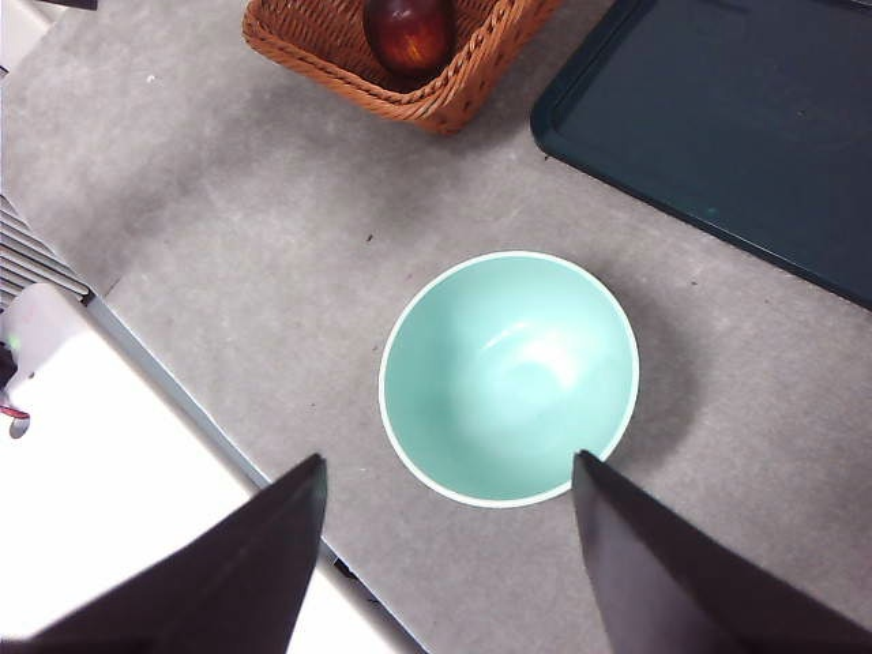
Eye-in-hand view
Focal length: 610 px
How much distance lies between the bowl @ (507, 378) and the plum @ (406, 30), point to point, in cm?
approx 22.1 cm
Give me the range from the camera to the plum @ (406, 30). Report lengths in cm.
The plum @ (406, 30) sits about 37.8 cm away.
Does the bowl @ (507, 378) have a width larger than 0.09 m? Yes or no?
yes
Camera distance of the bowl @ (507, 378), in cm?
Maybe 33.5 cm.
